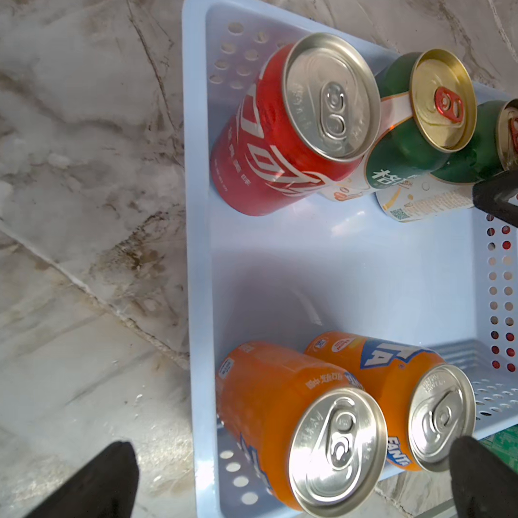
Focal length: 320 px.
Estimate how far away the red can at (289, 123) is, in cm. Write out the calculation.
Actual size ≈ 6.2 cm
Edges: (246, 95), (355, 168)
Size in pixels = √((355 - 246)² + (168 - 95)²) = 131 px
Depth = focal length · actual size / size in pixels = 320 · 6.2 / 131 = 15.1 cm
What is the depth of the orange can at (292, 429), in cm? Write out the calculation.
Actual size ≈ 6.0 cm
Edges: (252, 466), (352, 377)
Size in pixels = √((352 - 252)² + (466 - 377)²) = 134 px
Depth = focal length · actual size / size in pixels = 320 · 6.0 / 134 = 14.3 cm
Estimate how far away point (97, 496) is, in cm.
7.7
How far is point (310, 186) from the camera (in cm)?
16.7
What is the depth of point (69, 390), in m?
0.20
